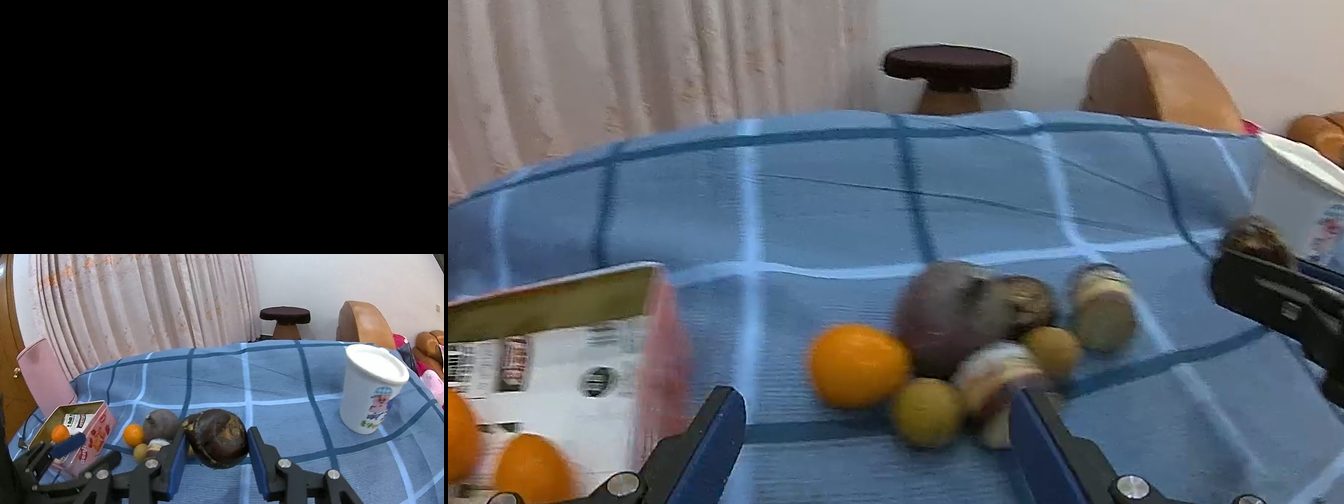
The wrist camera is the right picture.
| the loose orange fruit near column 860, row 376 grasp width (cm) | 4.1 |
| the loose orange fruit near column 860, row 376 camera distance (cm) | 17.2 |
